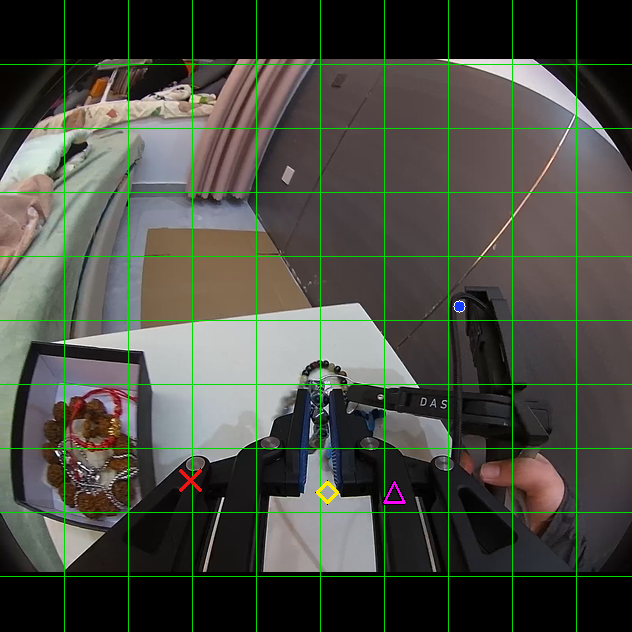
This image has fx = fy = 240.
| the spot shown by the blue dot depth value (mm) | 557 |
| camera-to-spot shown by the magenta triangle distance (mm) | 54 |
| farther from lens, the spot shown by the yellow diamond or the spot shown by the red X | spot shown by the yellow diamond |
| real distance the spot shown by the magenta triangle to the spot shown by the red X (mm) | 59 |
